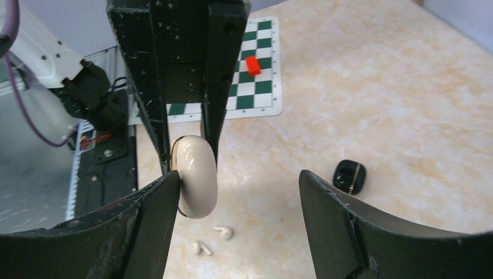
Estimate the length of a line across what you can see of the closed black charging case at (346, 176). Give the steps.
Real span ≈ 4.4 cm
Edges: (334, 172), (364, 182)
Apparent span = √((364 − 334)² + (182 − 172)²) = 32 px
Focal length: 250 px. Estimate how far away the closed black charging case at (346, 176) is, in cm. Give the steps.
Depth = focal length × real span ÷ apparent span = 250 × 4.4 ÷ 32 = 34.4 cm
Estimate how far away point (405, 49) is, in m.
0.517
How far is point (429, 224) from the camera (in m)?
0.336
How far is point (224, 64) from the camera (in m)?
0.158
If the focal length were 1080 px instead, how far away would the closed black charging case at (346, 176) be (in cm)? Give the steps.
Depth = focal length × real span ÷ apparent span = 1080 × 4.4 ÷ 32 = 148.5 cm
